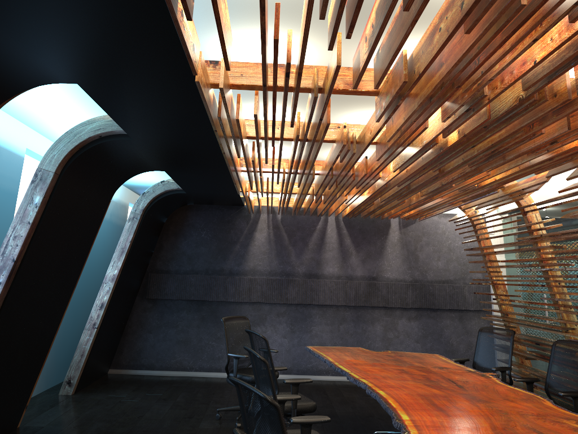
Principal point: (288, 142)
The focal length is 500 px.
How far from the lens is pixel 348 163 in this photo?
16.8ft

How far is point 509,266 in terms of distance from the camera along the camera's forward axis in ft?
22.3

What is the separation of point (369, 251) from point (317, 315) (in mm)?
1540

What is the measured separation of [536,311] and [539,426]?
5437 millimetres

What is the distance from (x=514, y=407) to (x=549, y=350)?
283cm

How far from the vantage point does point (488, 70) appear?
2.76 m

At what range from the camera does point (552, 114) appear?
3560 millimetres

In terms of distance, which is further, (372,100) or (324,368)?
(324,368)

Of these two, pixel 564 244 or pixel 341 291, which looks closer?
pixel 564 244

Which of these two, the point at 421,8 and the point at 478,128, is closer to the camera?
the point at 421,8

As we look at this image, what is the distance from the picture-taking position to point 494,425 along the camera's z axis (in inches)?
137

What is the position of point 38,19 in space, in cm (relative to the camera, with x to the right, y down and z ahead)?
(-133, -65, 263)

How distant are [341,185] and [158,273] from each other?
4.67m

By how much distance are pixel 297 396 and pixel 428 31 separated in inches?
124

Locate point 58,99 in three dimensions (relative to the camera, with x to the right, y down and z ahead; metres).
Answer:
(-2.53, -0.48, 5.44)

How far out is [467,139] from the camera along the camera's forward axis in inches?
161

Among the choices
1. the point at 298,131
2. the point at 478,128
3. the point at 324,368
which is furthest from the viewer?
the point at 324,368

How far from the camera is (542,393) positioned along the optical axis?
7.02 m

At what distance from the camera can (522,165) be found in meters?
5.04

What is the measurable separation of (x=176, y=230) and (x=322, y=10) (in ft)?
26.1

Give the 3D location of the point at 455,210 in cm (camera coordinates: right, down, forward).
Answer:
(401, 163, 1193)

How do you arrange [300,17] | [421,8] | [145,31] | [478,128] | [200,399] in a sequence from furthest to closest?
1. [200,399]
2. [478,128]
3. [300,17]
4. [145,31]
5. [421,8]

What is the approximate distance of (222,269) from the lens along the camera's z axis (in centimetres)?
932
